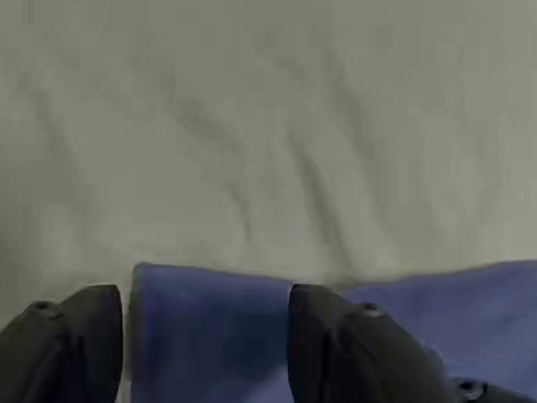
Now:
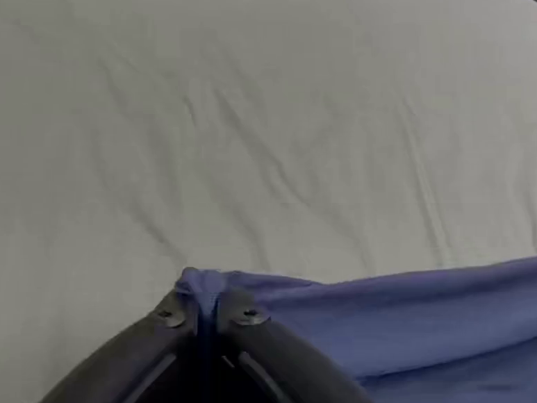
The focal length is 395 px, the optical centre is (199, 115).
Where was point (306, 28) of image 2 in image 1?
out of view
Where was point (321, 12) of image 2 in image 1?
out of view
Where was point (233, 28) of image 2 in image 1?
out of view
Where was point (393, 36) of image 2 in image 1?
out of view
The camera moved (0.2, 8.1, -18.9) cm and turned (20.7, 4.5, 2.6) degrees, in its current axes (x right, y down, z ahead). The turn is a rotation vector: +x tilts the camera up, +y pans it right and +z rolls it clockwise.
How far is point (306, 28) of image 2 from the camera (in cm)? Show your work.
Match in image 1: out of view, so can't triangulate
Depth ≈ 45.2 cm
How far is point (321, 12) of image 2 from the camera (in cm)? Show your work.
Match in image 1: out of view, so can't triangulate
Depth ≈ 49.2 cm
